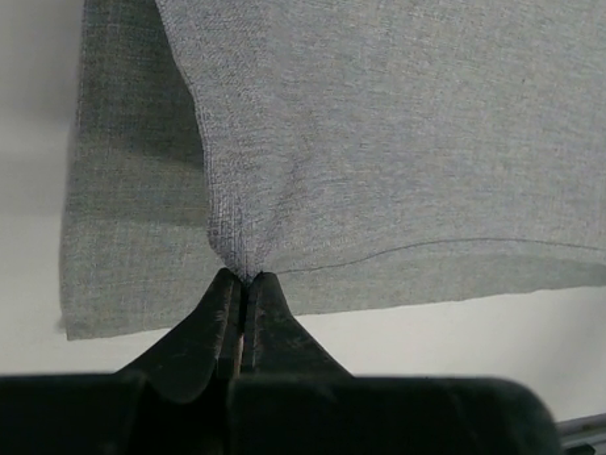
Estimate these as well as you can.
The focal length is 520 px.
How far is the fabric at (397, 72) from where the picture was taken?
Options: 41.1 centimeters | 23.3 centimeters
23.3 centimeters
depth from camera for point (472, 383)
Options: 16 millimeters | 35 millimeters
35 millimeters
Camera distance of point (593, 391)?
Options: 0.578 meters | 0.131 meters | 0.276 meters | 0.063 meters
0.578 meters
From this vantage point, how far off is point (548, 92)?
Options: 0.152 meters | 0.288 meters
0.288 meters
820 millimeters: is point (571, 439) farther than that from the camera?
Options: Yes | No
No
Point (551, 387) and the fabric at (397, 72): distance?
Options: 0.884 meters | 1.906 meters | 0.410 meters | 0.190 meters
0.410 meters
